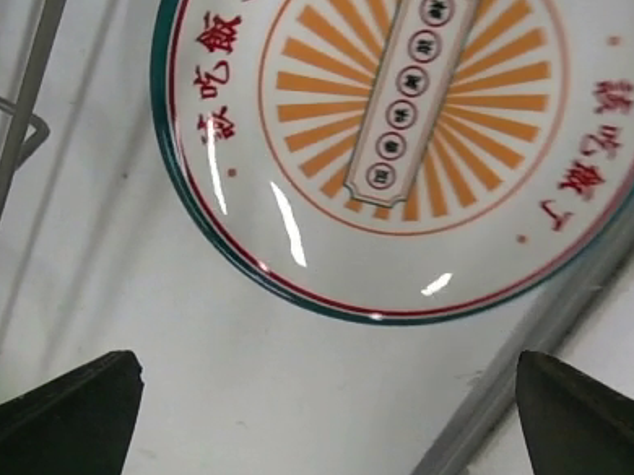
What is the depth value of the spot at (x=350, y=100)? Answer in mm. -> Roughly 263 mm.
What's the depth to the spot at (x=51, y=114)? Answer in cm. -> Roughly 28.5 cm from the viewpoint.
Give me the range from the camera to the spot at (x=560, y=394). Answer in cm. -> 11.5 cm from the camera.
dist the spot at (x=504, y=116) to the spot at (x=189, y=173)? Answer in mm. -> Estimated: 132 mm.
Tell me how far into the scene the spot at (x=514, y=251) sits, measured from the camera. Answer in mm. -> 286 mm.
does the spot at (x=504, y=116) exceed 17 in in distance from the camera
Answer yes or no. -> No.
